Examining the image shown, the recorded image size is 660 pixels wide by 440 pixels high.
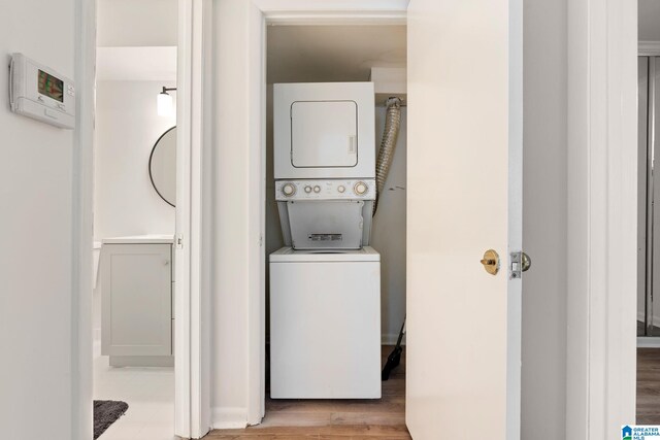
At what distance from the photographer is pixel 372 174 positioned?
2.41 meters

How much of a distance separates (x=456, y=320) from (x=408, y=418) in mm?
840

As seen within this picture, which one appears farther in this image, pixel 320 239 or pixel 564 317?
pixel 320 239

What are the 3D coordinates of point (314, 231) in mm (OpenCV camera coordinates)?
(-103, 73, 2562)

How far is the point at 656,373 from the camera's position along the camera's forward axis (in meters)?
2.39

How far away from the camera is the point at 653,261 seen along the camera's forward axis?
278 cm

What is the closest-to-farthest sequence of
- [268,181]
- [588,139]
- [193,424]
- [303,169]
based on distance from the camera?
1. [588,139]
2. [193,424]
3. [303,169]
4. [268,181]

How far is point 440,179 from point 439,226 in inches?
6.5

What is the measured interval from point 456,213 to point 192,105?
4.17ft

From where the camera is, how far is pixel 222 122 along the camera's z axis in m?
1.93

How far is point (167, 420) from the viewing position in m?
1.96

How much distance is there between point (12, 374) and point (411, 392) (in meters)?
1.51

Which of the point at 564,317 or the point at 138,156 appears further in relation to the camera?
the point at 138,156

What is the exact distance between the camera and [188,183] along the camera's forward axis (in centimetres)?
180

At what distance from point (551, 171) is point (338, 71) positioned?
7.23ft

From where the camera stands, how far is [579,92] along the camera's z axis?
105 centimetres

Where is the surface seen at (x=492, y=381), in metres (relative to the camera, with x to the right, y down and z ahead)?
(0.41, 0.41, 0.99)

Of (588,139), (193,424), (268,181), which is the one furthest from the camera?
(268,181)

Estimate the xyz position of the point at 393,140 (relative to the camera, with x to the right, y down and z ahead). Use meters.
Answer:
(0.46, -0.58, 2.88)

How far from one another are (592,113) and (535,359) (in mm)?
704

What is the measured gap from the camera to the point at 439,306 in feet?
4.58

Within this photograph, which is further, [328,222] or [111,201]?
[111,201]

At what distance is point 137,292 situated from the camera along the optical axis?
2686 mm
